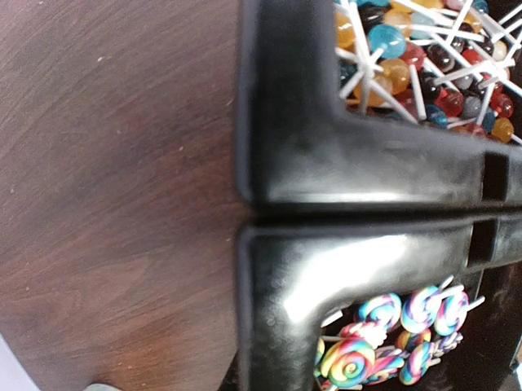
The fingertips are 3 in off the table.
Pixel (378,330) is 2 in above the table.
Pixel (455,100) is 2 in above the table.
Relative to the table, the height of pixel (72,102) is 0 in.
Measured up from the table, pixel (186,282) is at 0 in.
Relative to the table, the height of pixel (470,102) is 2 in.
